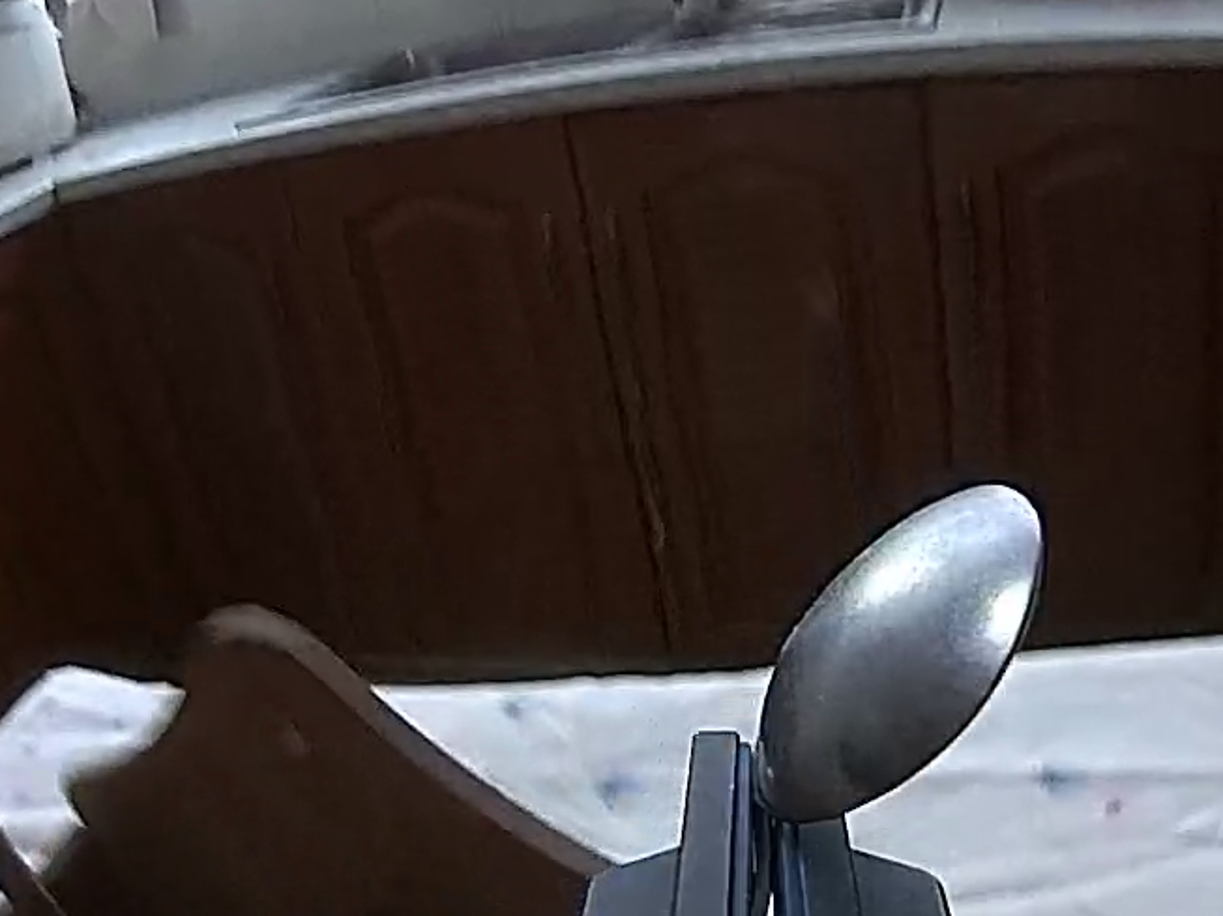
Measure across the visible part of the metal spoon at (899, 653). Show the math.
Real size ≈ 3.8 cm
Endpoints: (768, 807), (1030, 501)
Size in the image = √((1030 − 768)² + (807 − 501)²) = 403 px
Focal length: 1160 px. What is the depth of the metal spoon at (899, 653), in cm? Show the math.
Depth = focal length × real size ÷ size in the image = 1160 × 3.8 ÷ 403 = 10.9 cm
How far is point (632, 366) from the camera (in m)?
1.10
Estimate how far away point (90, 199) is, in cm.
111.9
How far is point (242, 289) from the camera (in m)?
1.14
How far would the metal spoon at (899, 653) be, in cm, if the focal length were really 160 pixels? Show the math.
Depth = focal length × real size ÷ size in the image = 160 × 3.8 ÷ 403 = 1.5 cm
